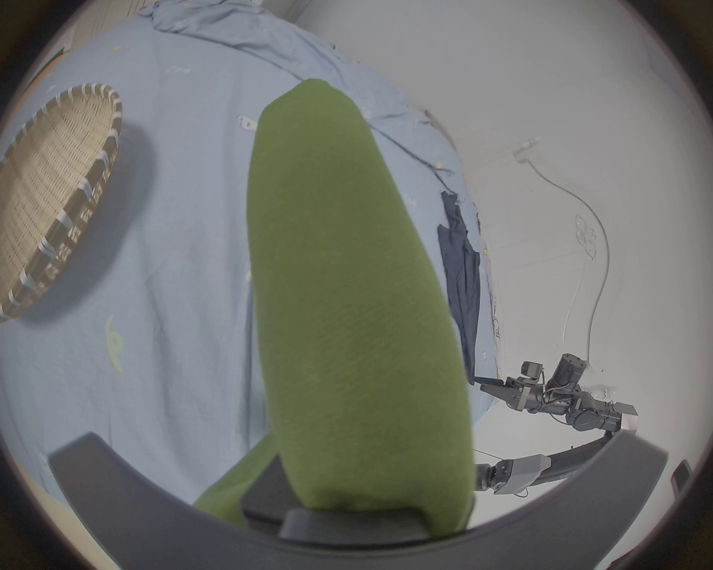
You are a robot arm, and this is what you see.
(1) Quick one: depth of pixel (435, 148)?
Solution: I'd estimate 63.0 cm.
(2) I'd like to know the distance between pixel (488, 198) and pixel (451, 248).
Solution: Roughly 75.7 cm.
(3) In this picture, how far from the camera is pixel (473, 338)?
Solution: Roughly 56.6 cm.
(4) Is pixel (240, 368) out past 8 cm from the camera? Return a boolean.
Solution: true
